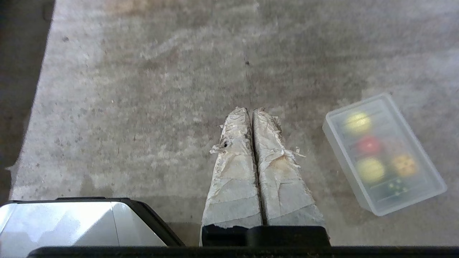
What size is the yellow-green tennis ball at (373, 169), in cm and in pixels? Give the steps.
Actual size ≈ 6.5 cm
Edge pixels: (359, 174), (383, 166)
Apparent size = sqrt((383 - 359)^2 + (174 - 166)^2) = 25 px
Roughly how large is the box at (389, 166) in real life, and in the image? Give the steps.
Actual size ≈ 27.1 cm
Edge pixels: (357, 102), (408, 205)
Apparent size = sqrt((408 - 357)^2 + (205 - 102)^2) = 115 px
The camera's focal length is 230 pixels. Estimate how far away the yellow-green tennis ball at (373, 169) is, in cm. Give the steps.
Depth = focal length * actual size / apparent size = 230 * 6.5 / 25 = 59.8 cm
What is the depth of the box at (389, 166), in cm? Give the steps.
Depth = focal length * actual size / apparent size = 230 * 27.1 / 115 = 54.2 cm
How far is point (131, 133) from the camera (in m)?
0.707
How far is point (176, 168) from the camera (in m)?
0.665
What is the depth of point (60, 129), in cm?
73.1
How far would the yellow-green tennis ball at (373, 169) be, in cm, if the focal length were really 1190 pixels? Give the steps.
Depth = focal length * actual size / apparent size = 1190 * 6.5 / 25 = 309.4 cm
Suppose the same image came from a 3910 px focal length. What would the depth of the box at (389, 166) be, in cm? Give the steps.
Depth = focal length * actual size / apparent size = 3910 * 27.1 / 115 = 921.4 cm
